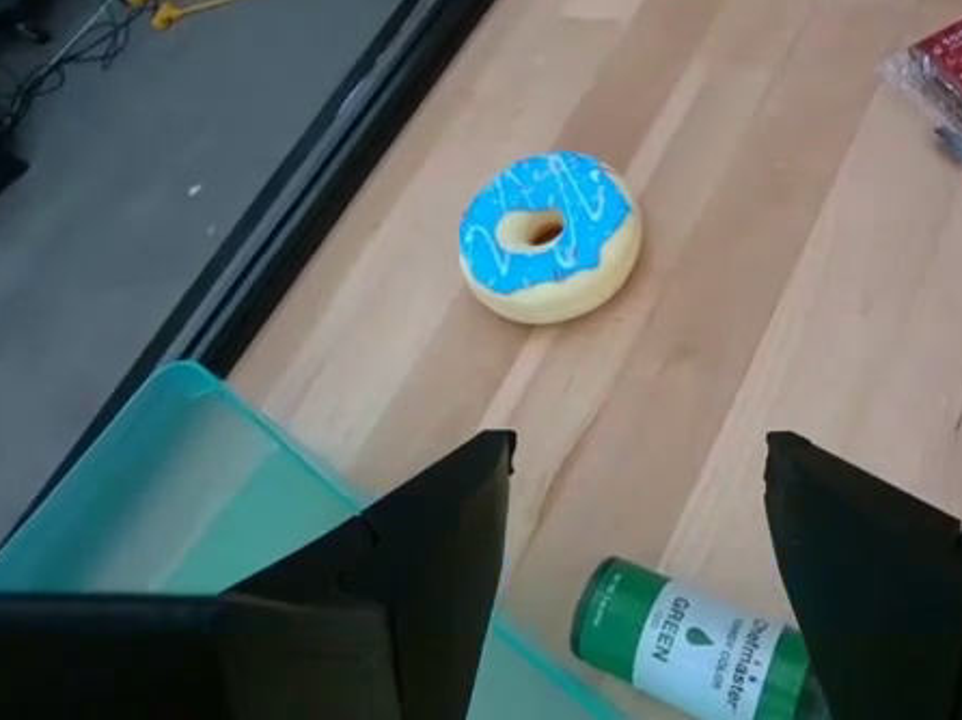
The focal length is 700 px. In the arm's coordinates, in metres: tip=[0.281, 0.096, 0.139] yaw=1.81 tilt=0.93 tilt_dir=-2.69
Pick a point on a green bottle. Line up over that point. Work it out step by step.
Green bottle: pixel (704, 639)
Spot straight below the gripper: (717, 605)
Error right in the image ≈ -0.006 m
Error up in the image ≈ -0.010 m
Image right, in the arm's axes = (cos(yaw), sin(yaw)) = (cos(1.81), sin(1.81)) = (-0.237, 0.972)
Image up, in the arm's axes = (-sin(yaw), cos(yaw)) = (-0.972, -0.237)
Move = error right × image right + error up × image up = -0.006 × (-0.237, 0.972) + (-0.010) × (-0.972, -0.237) = (0.011, -0.003) m
New position = tip + move = (0.281, 0.096) + (0.011, -0.003) = (0.292, 0.093) m
Distance to move = √(0.011² + (-0.003)²) = 0.011 m
Already lined up (within 0.02 m)? 0.011 < 0.02, so yes
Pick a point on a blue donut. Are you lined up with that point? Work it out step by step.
Blue donut: pixel (546, 233)
Spot straight below the gripper: (717, 605)
Error right in the image ≈ -0.060 m
Error up in the image ≈ 0.165 m
Image right, in the arm's axes = (cos(yaw), sin(yaw)) = (cos(1.81), sin(1.81)) = (-0.237, 0.972)
Image up, in the arm's axes = (-sin(yaw), cos(yaw)) = (-0.972, -0.237)
Move = error right × image right + error up × image up = -0.060 × (-0.237, 0.972) + 0.165 × (-0.972, -0.237) = (-0.146, -0.097) m
New position = tip + move = (0.281, 0.096) + (-0.146, -0.097) = (0.135, -0.001) m
Distance to move = √((-0.146)² + (-0.097)²) = 0.175 m
Lined up (within 0.02 m)? 0.175 ≥ 0.02, so no
